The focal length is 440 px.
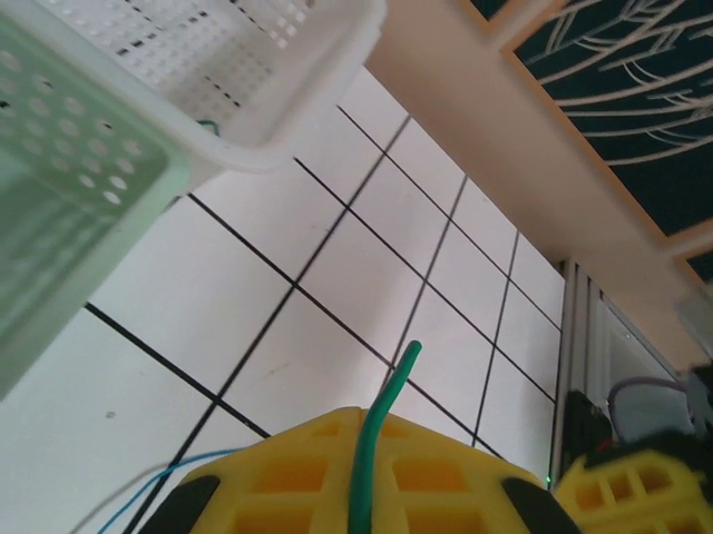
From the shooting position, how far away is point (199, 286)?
0.277 m

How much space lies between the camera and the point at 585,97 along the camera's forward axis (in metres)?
0.487

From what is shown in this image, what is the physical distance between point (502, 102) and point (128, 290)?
46.1 cm

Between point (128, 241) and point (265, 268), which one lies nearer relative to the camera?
point (128, 241)

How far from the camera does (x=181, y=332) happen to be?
0.851 feet

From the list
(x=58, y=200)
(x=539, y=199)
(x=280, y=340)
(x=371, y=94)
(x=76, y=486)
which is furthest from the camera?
(x=539, y=199)

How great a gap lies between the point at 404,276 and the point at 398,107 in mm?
222

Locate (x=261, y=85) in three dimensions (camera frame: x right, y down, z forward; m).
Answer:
(-0.080, -0.158, 0.377)

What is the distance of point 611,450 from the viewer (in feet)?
0.577

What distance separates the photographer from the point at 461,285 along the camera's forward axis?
443 millimetres

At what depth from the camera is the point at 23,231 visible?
228 mm

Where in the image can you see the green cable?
(396, 384)

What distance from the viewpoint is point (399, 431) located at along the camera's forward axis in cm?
8.0

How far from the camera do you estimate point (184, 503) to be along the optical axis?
0.059 metres

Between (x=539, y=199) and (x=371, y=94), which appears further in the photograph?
(x=539, y=199)

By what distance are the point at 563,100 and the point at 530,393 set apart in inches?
12.91

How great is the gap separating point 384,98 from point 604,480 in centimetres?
43.2

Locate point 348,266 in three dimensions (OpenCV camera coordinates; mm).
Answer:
(-5, -2, 361)
